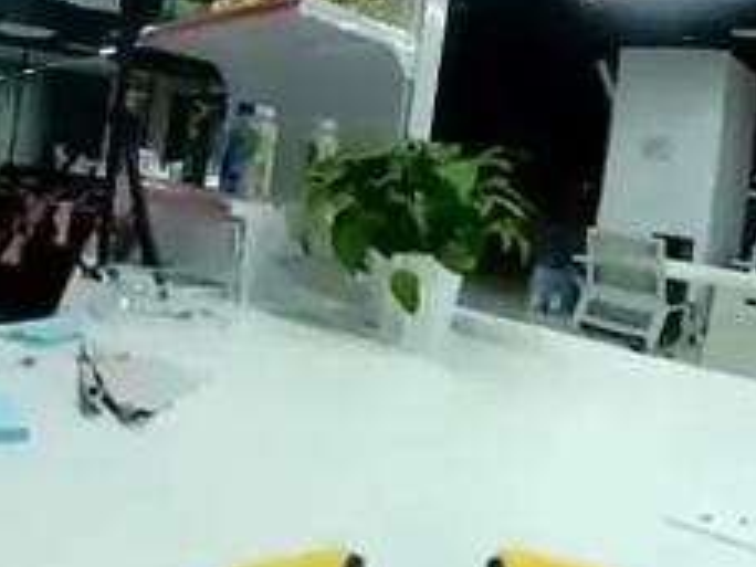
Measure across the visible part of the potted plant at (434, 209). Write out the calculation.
Physical size ≈ 30.6 cm
Endpoints: (353, 272), (505, 155)
Size in the image = √((505 − 353)² + (272 − 155)²) = 192 px
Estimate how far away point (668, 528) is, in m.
0.482
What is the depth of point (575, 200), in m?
6.101
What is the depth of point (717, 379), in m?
1.028
